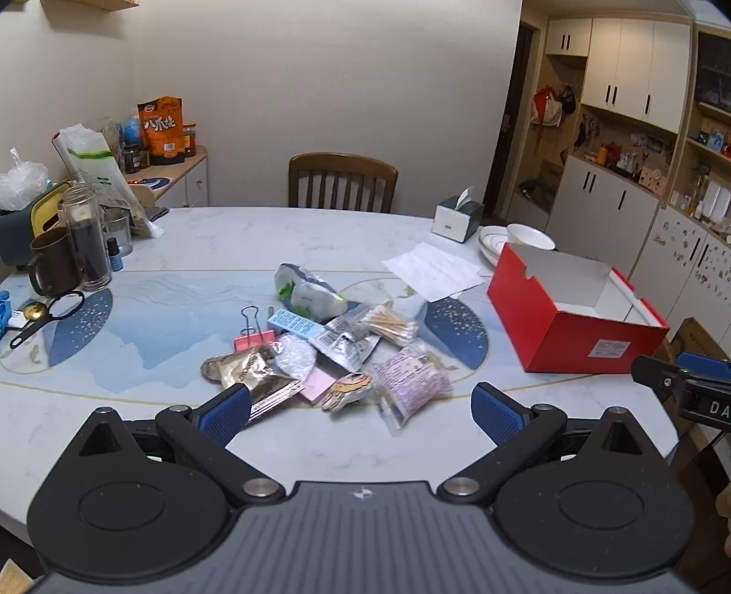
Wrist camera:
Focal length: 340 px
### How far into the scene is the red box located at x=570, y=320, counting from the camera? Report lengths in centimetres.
The red box located at x=570, y=320 appears at a camera distance of 38.8 cm.

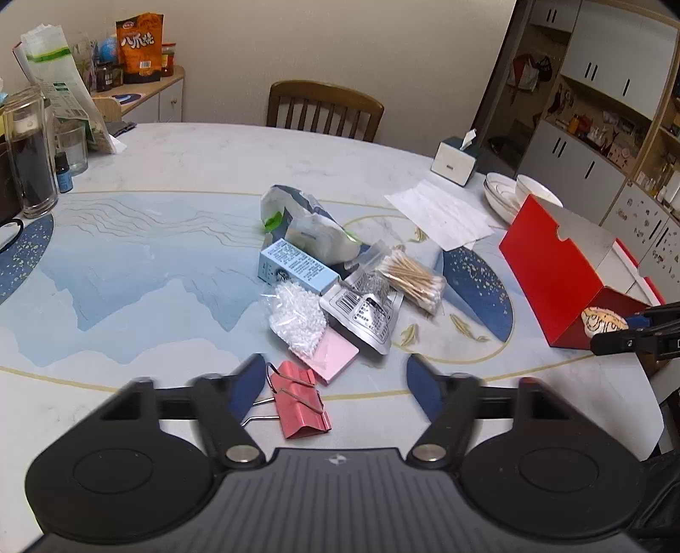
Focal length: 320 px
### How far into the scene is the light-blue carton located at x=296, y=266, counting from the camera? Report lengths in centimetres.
The light-blue carton located at x=296, y=266 appears at a camera distance of 28.5 cm.

